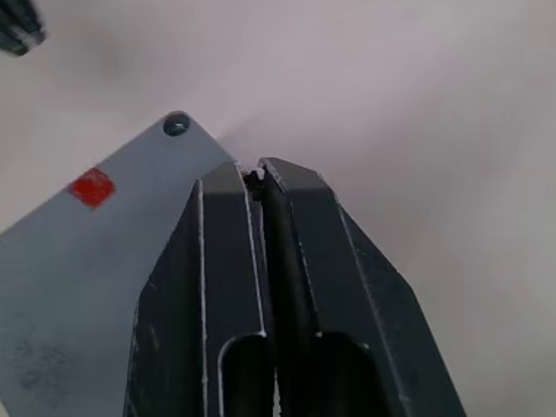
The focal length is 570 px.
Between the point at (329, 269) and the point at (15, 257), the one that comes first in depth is the point at (329, 269).
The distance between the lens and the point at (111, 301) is 12 cm.
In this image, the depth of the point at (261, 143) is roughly 21 cm.
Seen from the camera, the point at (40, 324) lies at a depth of 11 cm.
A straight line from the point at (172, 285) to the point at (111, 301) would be 5 cm long.
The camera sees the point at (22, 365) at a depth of 11 cm.
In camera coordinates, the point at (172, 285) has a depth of 7 cm.
